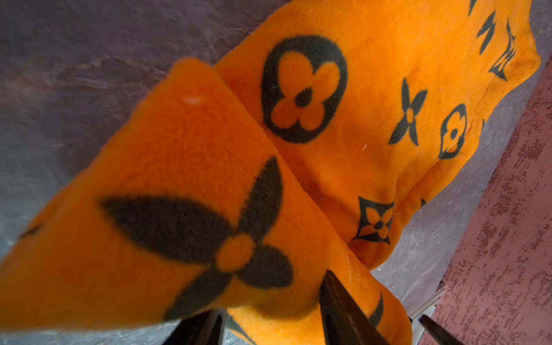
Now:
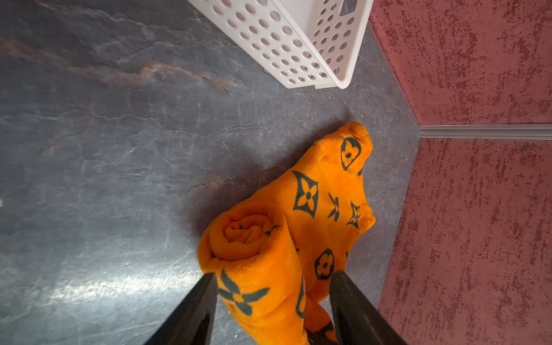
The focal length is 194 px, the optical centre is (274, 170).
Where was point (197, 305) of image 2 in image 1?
on the gripper
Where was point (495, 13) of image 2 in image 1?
out of view
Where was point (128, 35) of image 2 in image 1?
out of view
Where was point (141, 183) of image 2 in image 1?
out of view
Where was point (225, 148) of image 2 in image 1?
out of view
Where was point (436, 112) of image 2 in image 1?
out of view
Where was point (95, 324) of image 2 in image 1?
out of view
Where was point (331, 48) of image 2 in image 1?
out of view
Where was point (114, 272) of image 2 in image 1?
out of view
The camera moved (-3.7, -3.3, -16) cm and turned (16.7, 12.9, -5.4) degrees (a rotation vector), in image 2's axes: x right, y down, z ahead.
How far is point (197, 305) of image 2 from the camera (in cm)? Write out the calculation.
In image 1: it moves with the camera, so can't triangulate
Estimated depth ≈ 7.2 cm
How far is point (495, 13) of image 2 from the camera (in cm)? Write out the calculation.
In image 1: out of view, so can't triangulate
Estimated depth ≈ 32.9 cm
